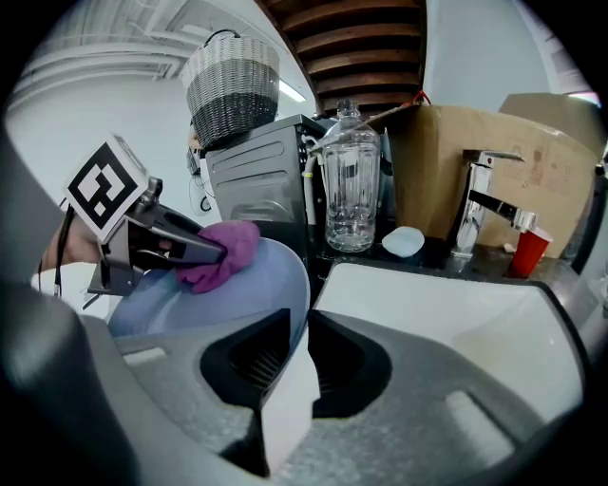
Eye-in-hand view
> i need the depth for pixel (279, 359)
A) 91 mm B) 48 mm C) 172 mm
A)
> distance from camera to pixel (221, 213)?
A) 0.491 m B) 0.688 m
B)
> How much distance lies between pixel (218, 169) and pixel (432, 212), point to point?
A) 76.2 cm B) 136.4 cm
A)
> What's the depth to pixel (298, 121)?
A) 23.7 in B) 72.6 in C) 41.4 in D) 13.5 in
D)
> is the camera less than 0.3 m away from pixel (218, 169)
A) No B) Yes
A)
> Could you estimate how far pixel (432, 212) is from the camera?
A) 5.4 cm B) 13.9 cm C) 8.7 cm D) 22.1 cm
D)
